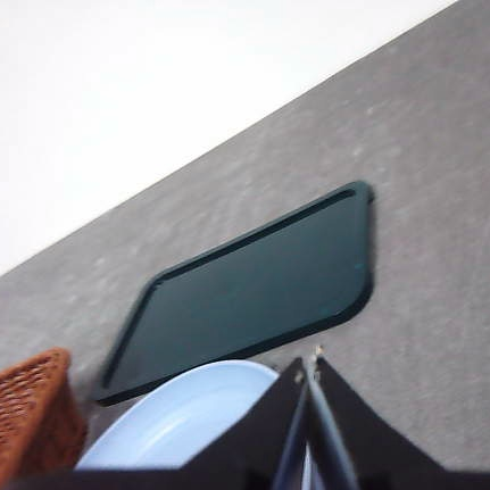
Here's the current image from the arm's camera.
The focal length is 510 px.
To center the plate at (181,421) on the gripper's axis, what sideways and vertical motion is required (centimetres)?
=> 9 cm left, 15 cm down.
